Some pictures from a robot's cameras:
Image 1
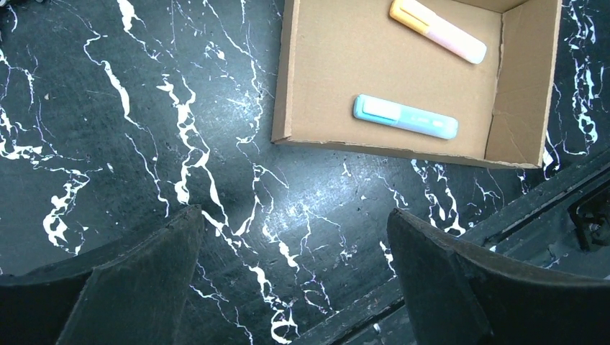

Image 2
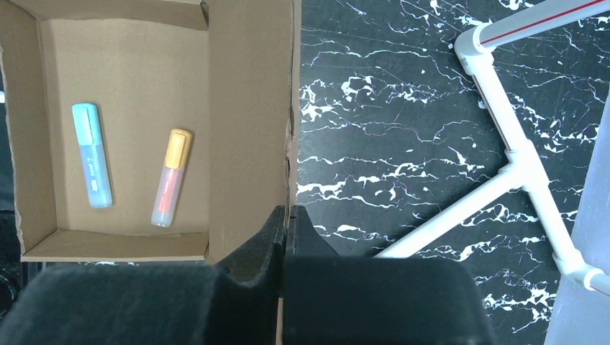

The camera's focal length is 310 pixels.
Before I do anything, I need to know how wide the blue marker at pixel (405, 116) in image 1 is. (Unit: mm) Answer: 23
